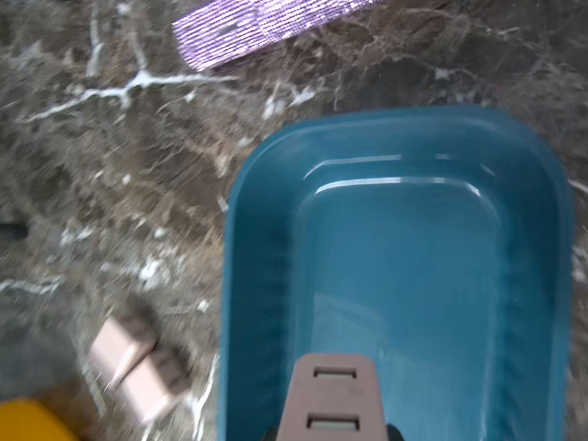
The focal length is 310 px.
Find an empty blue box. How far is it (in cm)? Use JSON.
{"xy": [416, 268], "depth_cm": 20.7}
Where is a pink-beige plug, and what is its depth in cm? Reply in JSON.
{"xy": [330, 412], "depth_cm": 8.4}
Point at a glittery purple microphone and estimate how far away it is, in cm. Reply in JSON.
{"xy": [295, 11], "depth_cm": 22.9}
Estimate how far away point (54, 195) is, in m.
0.328
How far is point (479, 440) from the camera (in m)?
0.195
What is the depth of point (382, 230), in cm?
21.4
